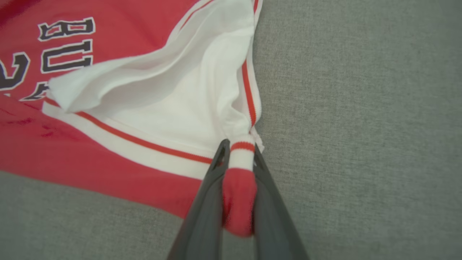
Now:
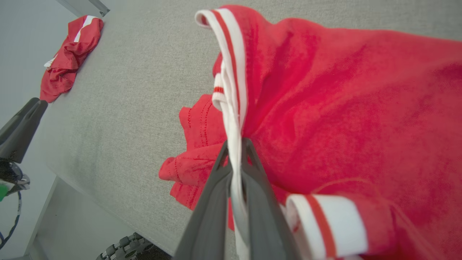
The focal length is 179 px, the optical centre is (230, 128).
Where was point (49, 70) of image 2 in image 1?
out of view
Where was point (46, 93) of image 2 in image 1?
out of view
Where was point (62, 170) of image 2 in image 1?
out of view
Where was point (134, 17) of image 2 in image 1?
out of view
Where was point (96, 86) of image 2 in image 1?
out of view
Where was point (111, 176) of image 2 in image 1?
out of view
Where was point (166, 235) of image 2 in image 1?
out of view
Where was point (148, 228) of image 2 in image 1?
out of view
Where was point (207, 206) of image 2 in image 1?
on the gripper
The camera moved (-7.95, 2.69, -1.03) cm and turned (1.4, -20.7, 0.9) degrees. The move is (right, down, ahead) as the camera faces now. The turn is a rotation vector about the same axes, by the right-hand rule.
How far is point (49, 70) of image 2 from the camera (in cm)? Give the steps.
Same point in image 1: out of view, so can't triangulate
Estimated depth ≈ 44.2 cm
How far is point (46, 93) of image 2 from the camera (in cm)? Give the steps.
Same point in image 1: out of view, so can't triangulate
Estimated depth ≈ 45.4 cm
